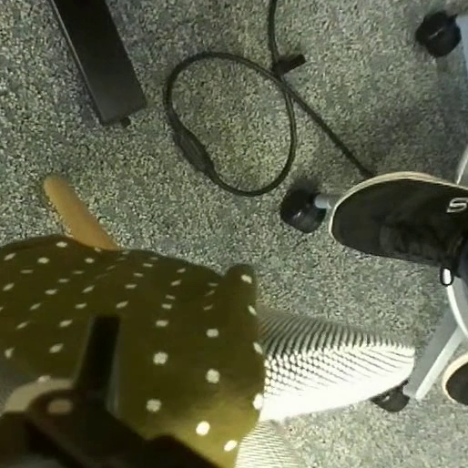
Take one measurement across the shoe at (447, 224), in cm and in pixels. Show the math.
True size ≈ 11.9 cm
Opposite edges: (442, 269), (453, 183)
Apparent size = √((453 - 442)² + (269 - 183)²) = 87 px
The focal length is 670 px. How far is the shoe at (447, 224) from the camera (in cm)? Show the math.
Depth = focal length · true size / apparent size = 670 · 11.9 / 87 = 91.6 cm
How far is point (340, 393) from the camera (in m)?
0.24
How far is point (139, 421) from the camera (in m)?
0.18
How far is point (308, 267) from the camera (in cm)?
116.5
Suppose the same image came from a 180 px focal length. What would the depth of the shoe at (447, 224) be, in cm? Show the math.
Depth = focal length · true size / apparent size = 180 · 11.9 / 87 = 24.6 cm
